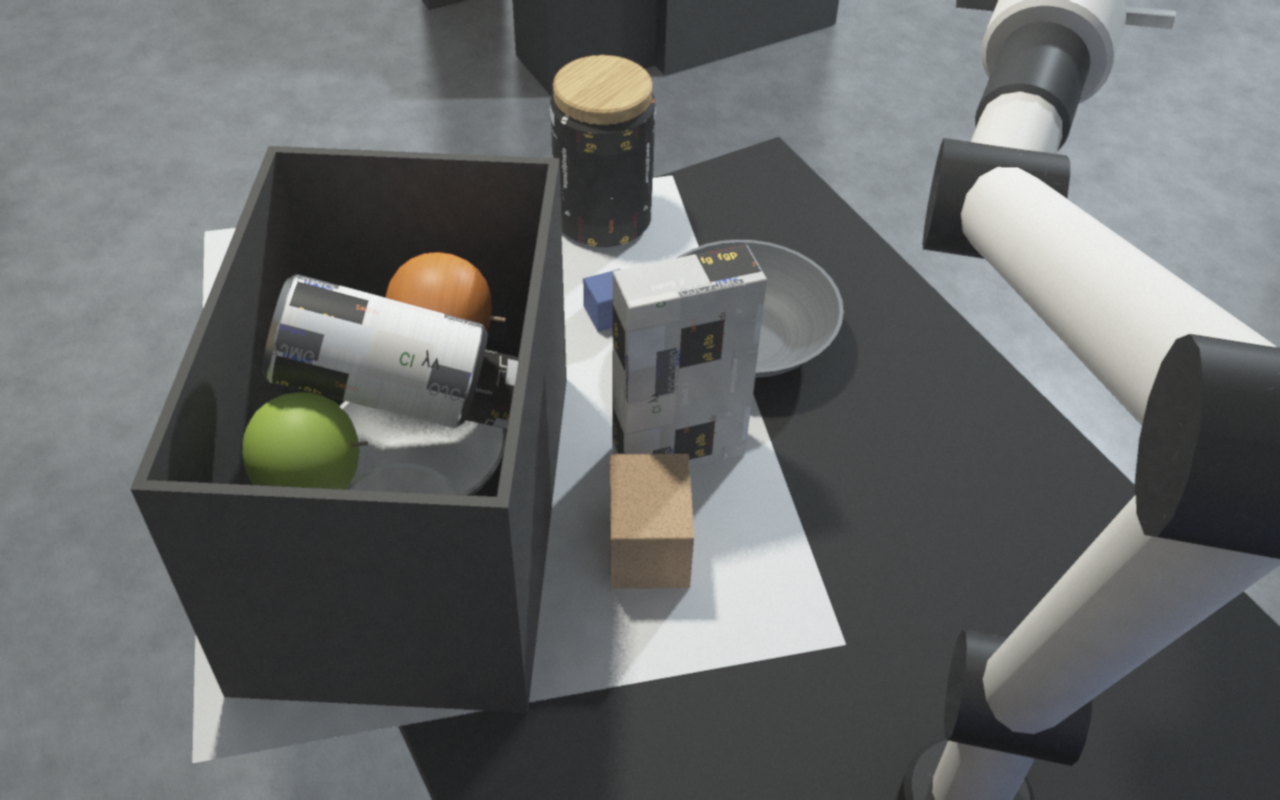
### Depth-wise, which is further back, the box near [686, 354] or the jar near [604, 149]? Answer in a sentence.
Seen from the camera, of the box near [686, 354] and the jar near [604, 149] the further one is the jar.

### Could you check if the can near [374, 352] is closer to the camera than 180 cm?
yes

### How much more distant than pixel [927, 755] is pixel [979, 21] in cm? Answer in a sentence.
The additional distance from the camera to pixel [979, 21], beyond pixel [927, 755], is 193.7 cm.

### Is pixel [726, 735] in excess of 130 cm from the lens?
no

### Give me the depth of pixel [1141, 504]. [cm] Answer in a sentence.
Relative to the camera, pixel [1141, 504] sits at a depth of 37.8 cm.

